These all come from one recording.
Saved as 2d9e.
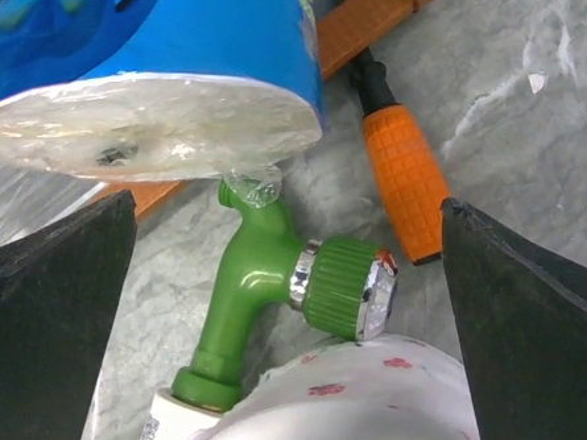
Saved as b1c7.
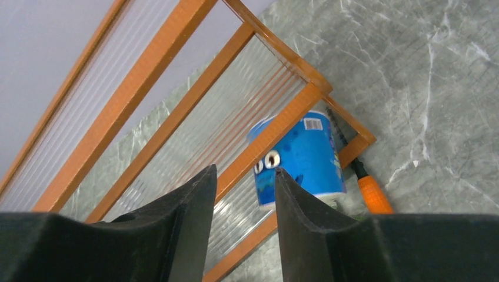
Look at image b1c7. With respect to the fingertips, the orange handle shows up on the right side of the frame.
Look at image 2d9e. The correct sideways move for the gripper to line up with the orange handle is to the right.
